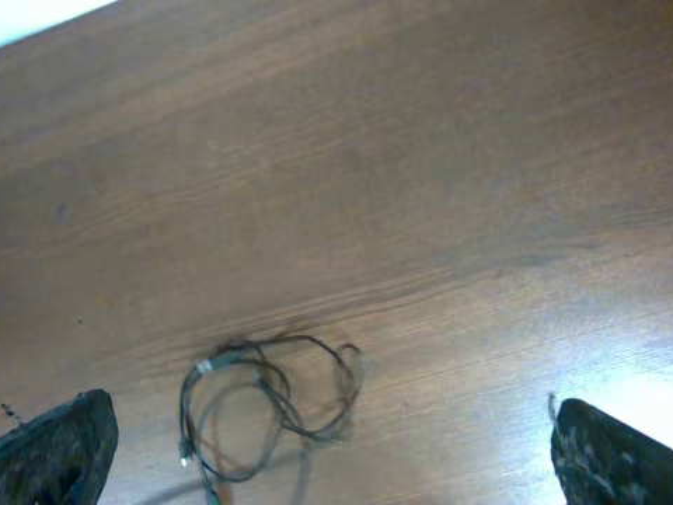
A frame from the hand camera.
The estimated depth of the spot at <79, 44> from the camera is 51.3cm.
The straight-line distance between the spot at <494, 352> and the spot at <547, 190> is 16.6cm.
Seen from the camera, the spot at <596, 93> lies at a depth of 44.2cm.
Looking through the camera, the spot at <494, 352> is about 43.6cm away.
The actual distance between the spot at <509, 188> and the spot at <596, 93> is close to 12.7cm.
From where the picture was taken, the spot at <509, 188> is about 44.5cm away.
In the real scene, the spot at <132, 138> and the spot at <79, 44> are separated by 13.2cm, point to point.
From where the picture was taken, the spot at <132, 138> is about 49.7cm away.
